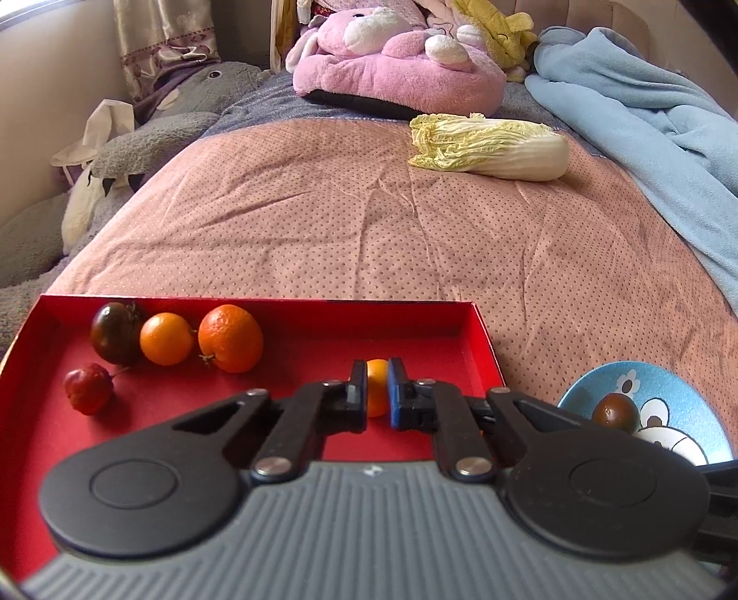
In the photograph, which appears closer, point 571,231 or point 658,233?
point 571,231

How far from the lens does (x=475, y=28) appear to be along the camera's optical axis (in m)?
0.504

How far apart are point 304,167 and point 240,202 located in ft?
0.315

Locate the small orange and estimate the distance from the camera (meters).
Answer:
(377, 385), 0.143 meters

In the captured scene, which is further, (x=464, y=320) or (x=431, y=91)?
(x=431, y=91)

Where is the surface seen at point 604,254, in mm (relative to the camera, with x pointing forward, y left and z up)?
(301, -241, 31)

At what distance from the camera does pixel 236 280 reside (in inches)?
9.88

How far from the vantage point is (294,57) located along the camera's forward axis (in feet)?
1.821

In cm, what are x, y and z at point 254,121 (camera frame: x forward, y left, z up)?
(47.5, 18.9, 25.6)

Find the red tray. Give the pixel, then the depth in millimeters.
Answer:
(479, 333), 205 millimeters

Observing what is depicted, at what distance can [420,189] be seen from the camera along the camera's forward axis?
35.2 centimetres

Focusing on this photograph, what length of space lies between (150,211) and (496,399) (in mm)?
354

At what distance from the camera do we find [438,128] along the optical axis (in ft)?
1.281

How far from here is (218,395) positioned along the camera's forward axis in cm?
18.2

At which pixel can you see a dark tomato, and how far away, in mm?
(115, 333), 167 mm

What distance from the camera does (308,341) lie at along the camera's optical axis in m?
0.216

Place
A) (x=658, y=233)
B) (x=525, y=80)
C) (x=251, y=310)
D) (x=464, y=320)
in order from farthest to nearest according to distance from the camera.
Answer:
(x=525, y=80)
(x=658, y=233)
(x=464, y=320)
(x=251, y=310)

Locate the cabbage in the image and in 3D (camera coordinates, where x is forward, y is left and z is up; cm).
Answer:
[488, 147], at (36.7, -13.5, 16.2)

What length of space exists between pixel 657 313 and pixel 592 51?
657 millimetres

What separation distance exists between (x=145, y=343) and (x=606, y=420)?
29.1 centimetres

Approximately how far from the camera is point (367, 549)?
3.8cm

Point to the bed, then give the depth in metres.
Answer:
(369, 230), 0.306 metres
